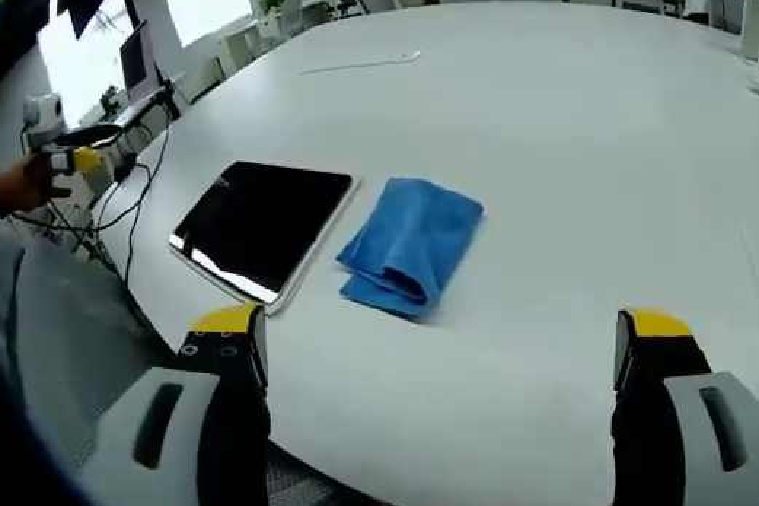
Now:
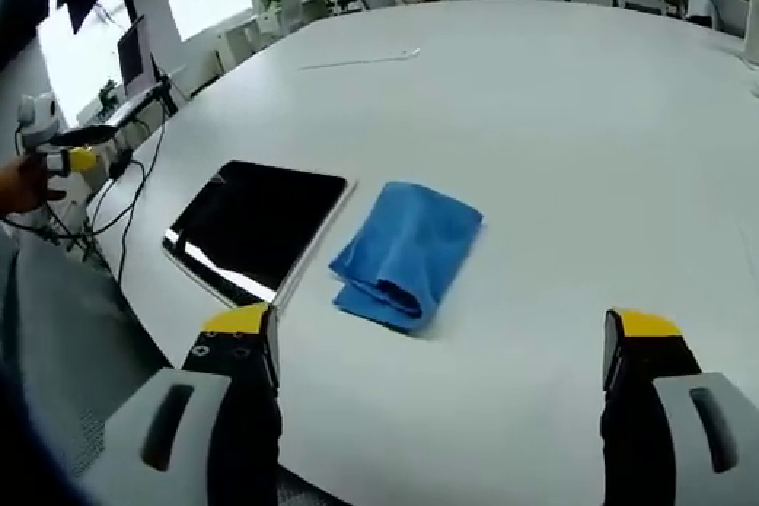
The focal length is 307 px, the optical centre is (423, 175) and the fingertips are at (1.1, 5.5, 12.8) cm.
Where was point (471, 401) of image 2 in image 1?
[476, 385]
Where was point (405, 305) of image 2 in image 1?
[410, 292]
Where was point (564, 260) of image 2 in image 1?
[563, 250]
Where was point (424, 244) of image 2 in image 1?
[427, 235]
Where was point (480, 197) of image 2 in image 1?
[480, 191]
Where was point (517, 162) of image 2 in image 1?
[517, 158]
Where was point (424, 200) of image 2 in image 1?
[427, 194]
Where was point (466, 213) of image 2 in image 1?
[468, 206]
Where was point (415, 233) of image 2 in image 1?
[418, 225]
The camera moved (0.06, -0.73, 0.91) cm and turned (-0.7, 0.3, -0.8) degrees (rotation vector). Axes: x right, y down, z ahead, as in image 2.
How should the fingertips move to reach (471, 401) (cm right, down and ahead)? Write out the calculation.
Match in image 1: (476, 385)
Lens distortion: too large to triangulate
Depth ≈ 13.6 cm
Right of the camera ≈ 2.6 cm
Down from the camera ≈ 12.6 cm
From the fingertips = (right, down, depth) - fingertips = (2.6, 12.6, 13.6) - (1.1, 5.5, 12.8) = (1.5, 7.1, 0.8) cm
Between the fingers? no
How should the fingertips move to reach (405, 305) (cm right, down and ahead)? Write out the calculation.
Match in image 1: (410, 292)
Lens distortion: too large to triangulate
Depth ≈ 18.0 cm
Right of the camera ≈ -1.1 cm
Down from the camera ≈ 8.1 cm
From the fingertips = (right, down, depth) - fingertips = (-1.1, 8.1, 18.0) - (1.1, 5.5, 12.8) = (-2.2, 2.6, 5.2) cm
Between the fingers? no
